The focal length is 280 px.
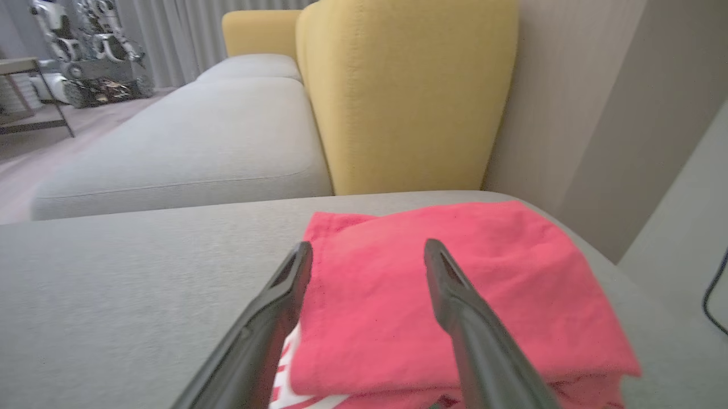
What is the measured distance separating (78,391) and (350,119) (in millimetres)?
445

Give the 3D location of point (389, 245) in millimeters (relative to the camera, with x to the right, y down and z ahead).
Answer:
(17, 13, 191)

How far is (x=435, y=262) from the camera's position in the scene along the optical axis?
0.096 metres

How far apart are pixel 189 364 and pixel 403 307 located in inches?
5.91

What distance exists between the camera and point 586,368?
140mm

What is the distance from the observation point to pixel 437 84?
437 mm

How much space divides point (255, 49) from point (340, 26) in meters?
2.415

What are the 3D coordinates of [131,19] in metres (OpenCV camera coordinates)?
(-2.289, -2.048, 2.619)

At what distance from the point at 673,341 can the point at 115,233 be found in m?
0.551

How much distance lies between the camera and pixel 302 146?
63.8 centimetres

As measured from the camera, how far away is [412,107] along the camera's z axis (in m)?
0.452

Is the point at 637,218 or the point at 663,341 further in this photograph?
the point at 637,218

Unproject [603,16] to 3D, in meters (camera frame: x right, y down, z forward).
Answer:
(0.300, -0.266, 0.333)

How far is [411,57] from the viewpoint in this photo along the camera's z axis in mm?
411

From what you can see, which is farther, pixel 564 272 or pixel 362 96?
pixel 362 96

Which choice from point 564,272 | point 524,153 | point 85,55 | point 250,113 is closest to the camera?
point 564,272

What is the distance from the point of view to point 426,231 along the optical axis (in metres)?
0.196

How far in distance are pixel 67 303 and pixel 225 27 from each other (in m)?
2.789

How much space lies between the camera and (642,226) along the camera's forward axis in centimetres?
40.9

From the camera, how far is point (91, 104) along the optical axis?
92.84 inches

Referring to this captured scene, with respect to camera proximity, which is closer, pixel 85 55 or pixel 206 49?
pixel 85 55

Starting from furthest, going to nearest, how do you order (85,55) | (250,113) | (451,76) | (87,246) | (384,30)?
(85,55) > (250,113) > (451,76) > (384,30) > (87,246)

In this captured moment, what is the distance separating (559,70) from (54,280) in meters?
0.659
